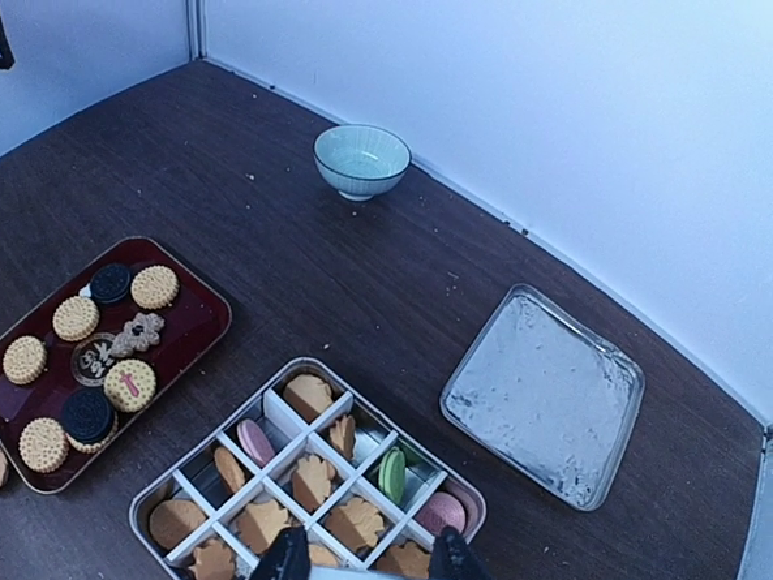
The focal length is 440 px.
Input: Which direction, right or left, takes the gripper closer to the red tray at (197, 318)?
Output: left
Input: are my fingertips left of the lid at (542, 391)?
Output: yes
